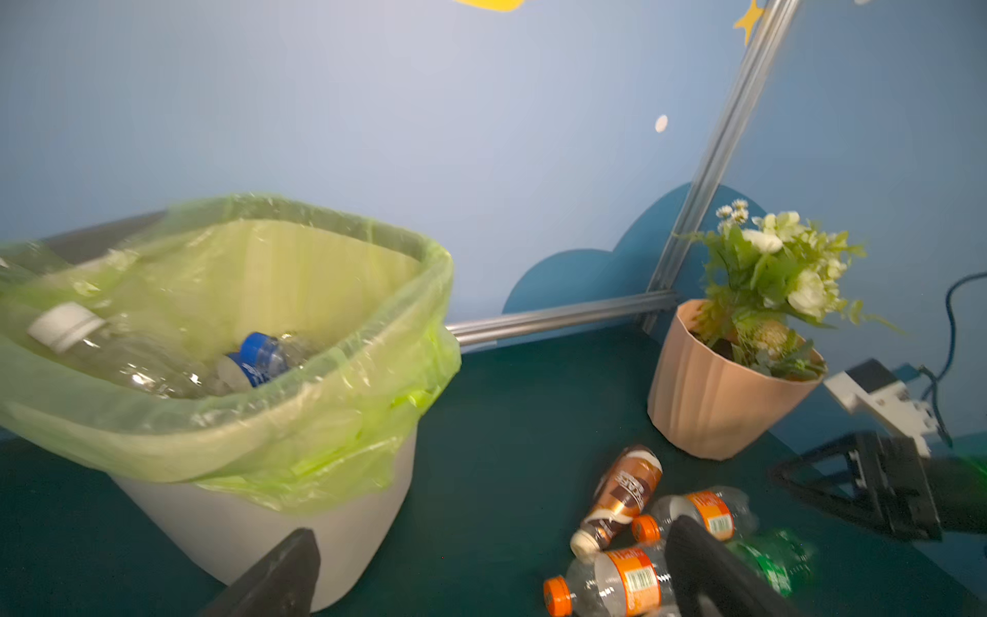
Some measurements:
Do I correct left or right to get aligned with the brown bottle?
right
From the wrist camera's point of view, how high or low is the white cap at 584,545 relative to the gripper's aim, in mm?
down: 290 millimeters
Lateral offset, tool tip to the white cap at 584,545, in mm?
right: 114 millimeters
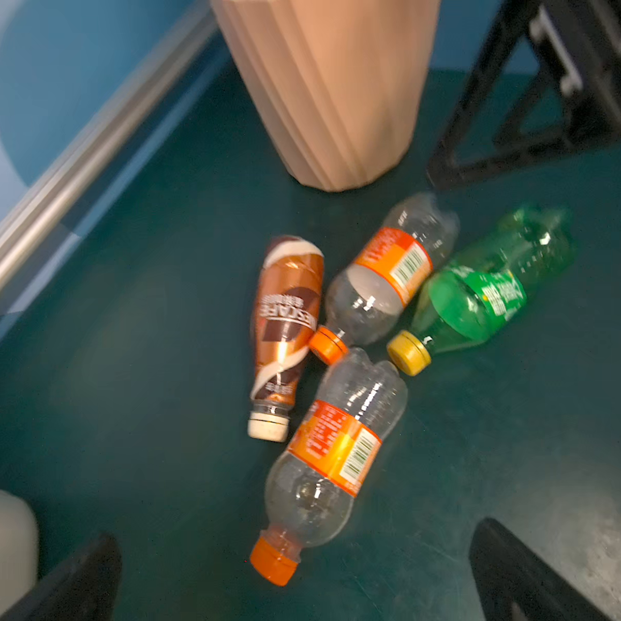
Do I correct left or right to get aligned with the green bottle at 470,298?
right
